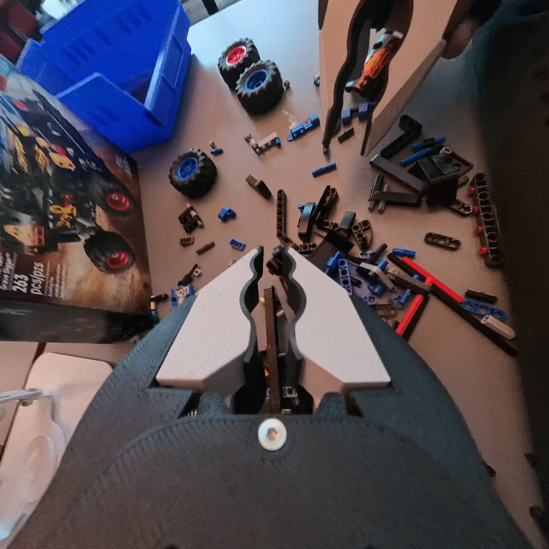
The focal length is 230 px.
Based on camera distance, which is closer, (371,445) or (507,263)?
(371,445)

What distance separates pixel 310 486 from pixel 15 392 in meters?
0.366

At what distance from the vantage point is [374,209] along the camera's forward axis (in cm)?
20.1

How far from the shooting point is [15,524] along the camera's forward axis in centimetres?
24.6

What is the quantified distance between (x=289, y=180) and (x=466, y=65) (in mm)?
182

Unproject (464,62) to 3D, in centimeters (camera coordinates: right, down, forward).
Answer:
(17.0, -19.0, 20.6)

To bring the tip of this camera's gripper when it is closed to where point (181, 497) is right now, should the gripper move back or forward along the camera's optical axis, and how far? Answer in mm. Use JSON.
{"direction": "back", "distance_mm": 111}

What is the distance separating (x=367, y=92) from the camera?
22.3 cm

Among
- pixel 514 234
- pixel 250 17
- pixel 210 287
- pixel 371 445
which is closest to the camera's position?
pixel 371 445

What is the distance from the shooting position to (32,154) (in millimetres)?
211

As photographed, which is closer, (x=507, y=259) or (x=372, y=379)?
(x=372, y=379)

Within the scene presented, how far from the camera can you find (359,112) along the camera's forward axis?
0.735ft

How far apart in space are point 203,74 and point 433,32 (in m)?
0.356

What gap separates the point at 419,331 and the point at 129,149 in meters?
0.453

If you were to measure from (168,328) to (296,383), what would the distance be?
0.047m

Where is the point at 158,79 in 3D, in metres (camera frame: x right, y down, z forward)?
(-0.151, -0.255, 0.301)

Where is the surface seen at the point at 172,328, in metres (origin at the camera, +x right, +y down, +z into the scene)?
(-0.035, 0.019, 0.080)

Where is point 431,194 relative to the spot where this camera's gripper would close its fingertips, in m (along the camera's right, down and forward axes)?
(0.117, -0.044, 0.020)

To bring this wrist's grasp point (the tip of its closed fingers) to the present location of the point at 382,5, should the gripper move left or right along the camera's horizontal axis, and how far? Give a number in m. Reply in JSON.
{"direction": "right", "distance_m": 0.071}

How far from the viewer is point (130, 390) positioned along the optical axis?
2.41 inches

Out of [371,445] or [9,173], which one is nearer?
[371,445]

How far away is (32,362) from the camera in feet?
1.060

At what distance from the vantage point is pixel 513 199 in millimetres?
151

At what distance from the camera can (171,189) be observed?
1.022 feet

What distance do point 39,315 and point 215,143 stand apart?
10.26 inches

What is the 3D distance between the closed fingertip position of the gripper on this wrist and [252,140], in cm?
17.4

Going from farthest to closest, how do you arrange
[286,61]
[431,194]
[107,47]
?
[107,47]
[286,61]
[431,194]
